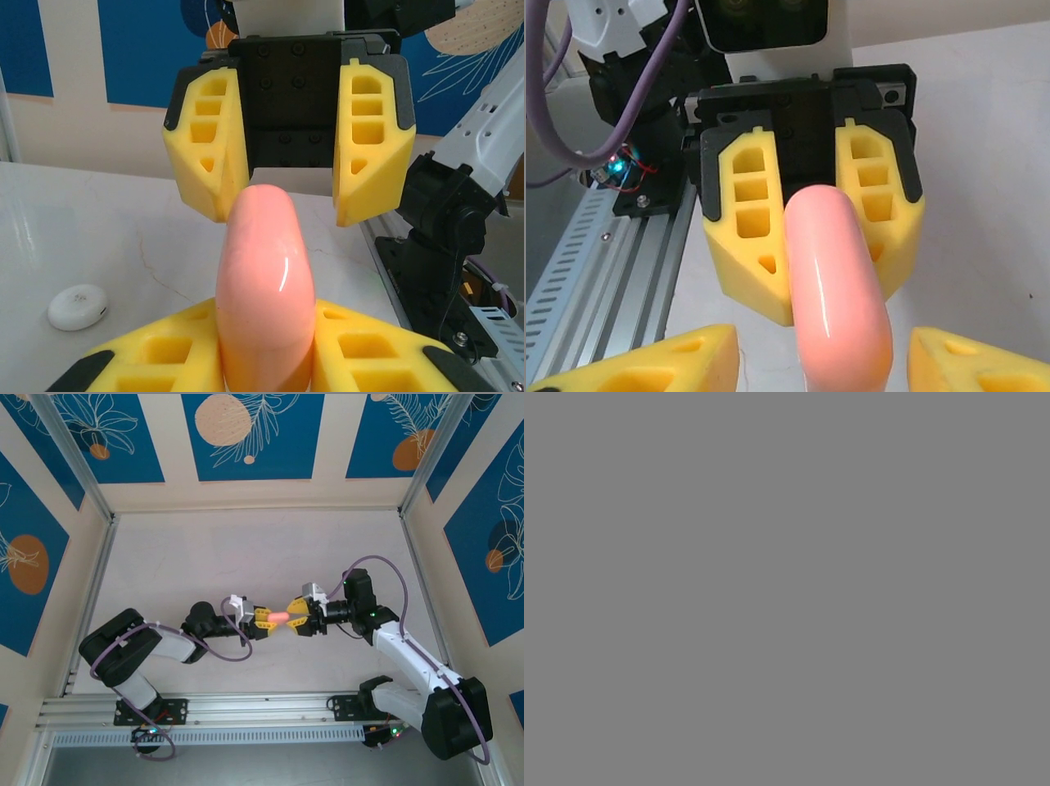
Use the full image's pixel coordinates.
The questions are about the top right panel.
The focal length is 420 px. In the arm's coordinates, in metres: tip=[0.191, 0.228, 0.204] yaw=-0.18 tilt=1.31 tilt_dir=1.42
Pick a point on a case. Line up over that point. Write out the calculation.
Case: at (836, 301)
Where the gripper would land: (822, 345)
Offset right in the image ≈ 0.004 m
Offset up in the image ≈ 0.005 m
Image right, in the arm's axes = (cos(yaw), sin(yaw)) = (cos(-0.18), sin(-0.18)) = (0.984, -0.179)
Image up, in the arm's axes = (-sin(yaw), cos(yaw)) = (0.179, 0.984)
Move = offset right * image right + offset up * image up = 0.004 * (0.984, -0.179) + 0.005 * (0.179, 0.984) = (0.005, 0.004) m
Goal = tip + move = (0.191, 0.228) + (0.005, 0.004) = (0.196, 0.232) m
Length of the move = sqrt(0.005^2 + 0.004^2) = 0.006 m
Already lined up (within 0.02 m)? 0.006 < 0.02, so yes
